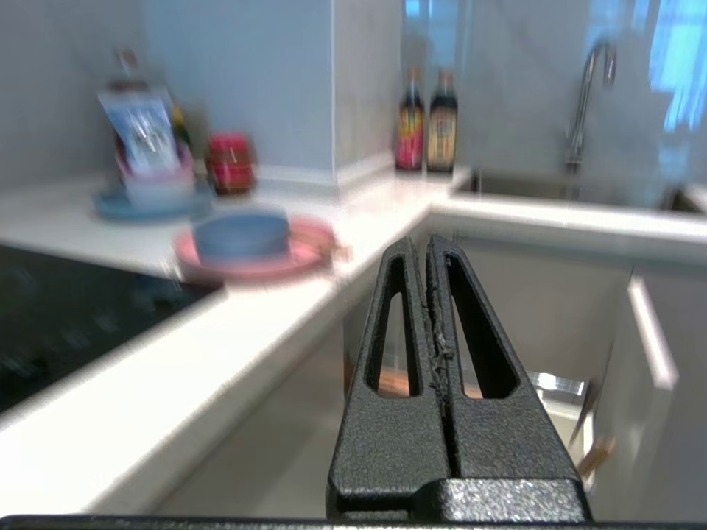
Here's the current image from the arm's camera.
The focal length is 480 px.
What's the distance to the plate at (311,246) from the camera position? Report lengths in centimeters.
60.9 cm
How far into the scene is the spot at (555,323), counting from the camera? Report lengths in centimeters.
89.1 cm
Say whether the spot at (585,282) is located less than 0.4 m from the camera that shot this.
no
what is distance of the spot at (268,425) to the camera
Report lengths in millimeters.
477 mm
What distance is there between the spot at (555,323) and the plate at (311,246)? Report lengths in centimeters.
53.4 cm
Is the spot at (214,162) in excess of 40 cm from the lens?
yes
